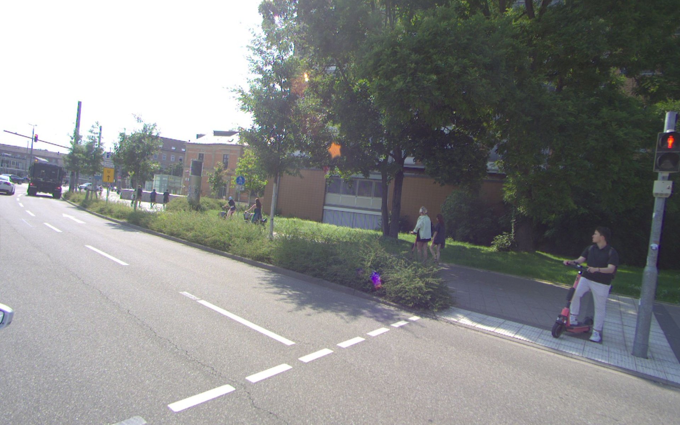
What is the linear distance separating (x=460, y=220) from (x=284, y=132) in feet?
58.6

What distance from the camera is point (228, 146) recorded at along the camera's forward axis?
62.0 meters

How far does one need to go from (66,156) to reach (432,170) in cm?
3657

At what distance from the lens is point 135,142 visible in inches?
663

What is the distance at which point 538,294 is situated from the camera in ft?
29.7

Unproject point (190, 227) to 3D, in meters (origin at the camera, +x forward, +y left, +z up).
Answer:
(12.68, 5.50, -0.19)

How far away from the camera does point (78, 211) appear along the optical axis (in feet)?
70.1

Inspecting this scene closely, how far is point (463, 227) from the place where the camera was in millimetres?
23599

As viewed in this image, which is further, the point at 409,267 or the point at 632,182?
the point at 632,182

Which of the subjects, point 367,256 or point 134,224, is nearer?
point 367,256

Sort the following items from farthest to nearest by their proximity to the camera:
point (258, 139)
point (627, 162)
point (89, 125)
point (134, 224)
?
1. point (89, 125)
2. point (134, 224)
3. point (627, 162)
4. point (258, 139)

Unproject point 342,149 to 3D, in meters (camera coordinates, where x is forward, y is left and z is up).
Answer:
(16.46, -0.04, 3.30)

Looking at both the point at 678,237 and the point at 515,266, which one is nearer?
the point at 515,266

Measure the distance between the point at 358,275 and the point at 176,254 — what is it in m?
5.49

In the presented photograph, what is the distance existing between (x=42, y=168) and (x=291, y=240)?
35.5 meters

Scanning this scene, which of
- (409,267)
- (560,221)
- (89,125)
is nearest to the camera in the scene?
(409,267)

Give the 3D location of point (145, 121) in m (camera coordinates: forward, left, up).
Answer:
(17.96, 10.10, 4.97)

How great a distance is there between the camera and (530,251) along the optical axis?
54.7 feet

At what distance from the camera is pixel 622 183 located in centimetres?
1153

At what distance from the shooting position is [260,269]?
902cm

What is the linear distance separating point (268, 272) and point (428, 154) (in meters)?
7.12

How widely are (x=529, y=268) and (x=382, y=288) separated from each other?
789 cm

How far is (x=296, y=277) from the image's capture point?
27.4 ft
